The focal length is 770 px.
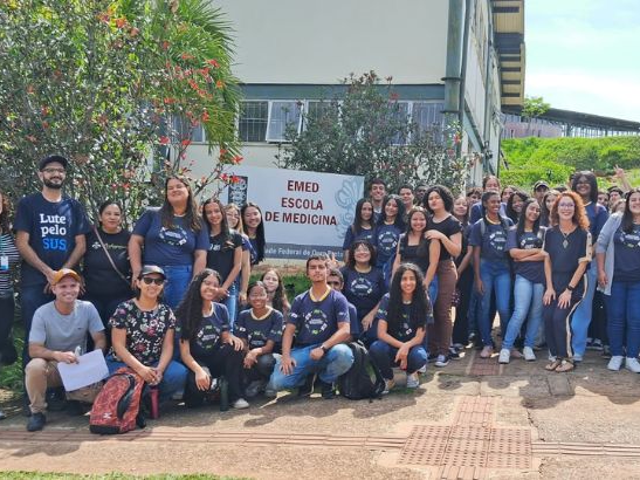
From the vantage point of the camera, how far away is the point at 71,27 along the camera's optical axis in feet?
22.8

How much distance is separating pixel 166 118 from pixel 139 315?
226cm

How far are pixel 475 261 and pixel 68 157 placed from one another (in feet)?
12.7

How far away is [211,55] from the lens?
10862 mm

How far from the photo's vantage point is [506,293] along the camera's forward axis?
24.1 ft

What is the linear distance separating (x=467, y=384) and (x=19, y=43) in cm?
483

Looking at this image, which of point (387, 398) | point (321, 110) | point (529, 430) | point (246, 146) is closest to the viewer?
point (529, 430)

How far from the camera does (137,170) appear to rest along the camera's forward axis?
7.38 m

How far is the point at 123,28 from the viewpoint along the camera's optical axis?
7037mm

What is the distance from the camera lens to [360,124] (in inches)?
430

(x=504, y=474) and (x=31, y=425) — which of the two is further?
(x=31, y=425)

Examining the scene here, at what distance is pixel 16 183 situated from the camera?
6.95 m

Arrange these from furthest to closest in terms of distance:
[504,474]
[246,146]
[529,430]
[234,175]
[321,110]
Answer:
[246,146] → [321,110] → [234,175] → [529,430] → [504,474]

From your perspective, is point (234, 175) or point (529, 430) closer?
point (529, 430)

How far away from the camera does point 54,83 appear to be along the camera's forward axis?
22.5 ft

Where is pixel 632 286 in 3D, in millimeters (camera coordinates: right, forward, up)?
(2787, 6701, -413)

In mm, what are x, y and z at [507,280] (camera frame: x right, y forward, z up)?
(1810, 7354, -391)

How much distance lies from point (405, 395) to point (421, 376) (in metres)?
0.52

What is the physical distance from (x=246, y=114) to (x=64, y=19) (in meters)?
7.91

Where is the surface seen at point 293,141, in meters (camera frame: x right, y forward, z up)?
(-0.39, 11.38, 1.45)

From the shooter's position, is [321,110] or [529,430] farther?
[321,110]

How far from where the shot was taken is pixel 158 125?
7.37m

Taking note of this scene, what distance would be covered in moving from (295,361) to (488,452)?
1.98 metres
